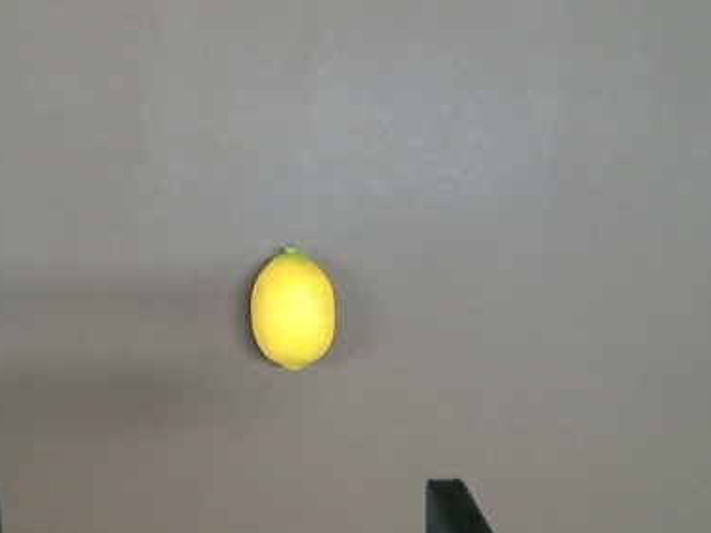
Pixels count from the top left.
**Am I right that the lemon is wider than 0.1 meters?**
no

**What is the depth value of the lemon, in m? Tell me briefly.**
Looks like 0.53 meters.

